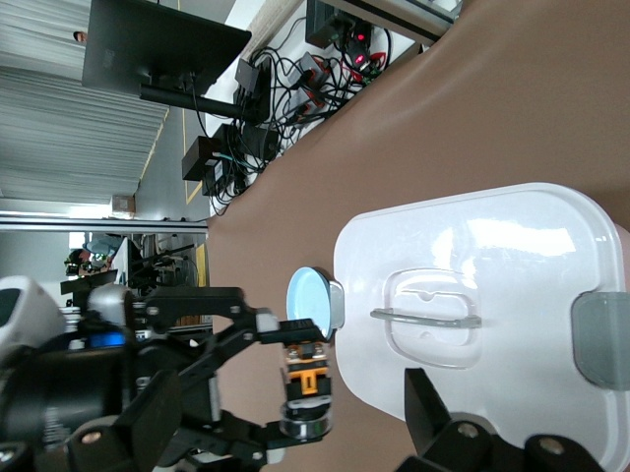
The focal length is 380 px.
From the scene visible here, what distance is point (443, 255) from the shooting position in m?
0.375

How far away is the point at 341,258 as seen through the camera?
51.3 centimetres

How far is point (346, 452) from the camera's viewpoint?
2.401ft

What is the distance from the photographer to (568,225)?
0.279m

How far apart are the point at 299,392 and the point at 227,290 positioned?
0.261ft

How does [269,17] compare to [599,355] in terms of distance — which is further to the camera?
[269,17]

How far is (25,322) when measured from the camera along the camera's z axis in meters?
0.217

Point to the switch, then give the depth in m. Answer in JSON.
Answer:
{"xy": [310, 379], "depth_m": 0.241}

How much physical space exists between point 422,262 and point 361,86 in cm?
45.9

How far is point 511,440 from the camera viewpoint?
0.312 metres

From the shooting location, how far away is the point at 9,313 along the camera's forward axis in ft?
0.699

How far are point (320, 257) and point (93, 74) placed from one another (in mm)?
786

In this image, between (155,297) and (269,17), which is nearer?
(155,297)

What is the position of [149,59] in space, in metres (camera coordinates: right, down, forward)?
(-0.424, -0.449, 0.952)

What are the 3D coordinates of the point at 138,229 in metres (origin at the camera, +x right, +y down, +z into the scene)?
(-0.664, -0.030, 1.407)

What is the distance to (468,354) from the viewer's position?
0.352 m

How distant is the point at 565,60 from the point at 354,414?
64.1 centimetres

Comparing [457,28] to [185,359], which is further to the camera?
[457,28]
